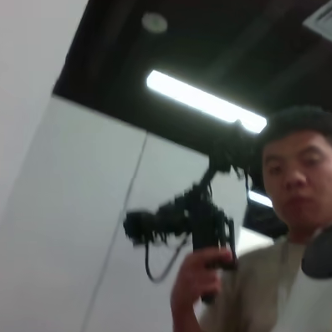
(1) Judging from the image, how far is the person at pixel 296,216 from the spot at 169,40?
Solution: About 2.59 m
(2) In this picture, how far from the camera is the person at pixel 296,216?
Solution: About 0.90 m
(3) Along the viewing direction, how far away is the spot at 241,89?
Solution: About 3.71 m
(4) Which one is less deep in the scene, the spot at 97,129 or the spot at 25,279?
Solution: The spot at 25,279
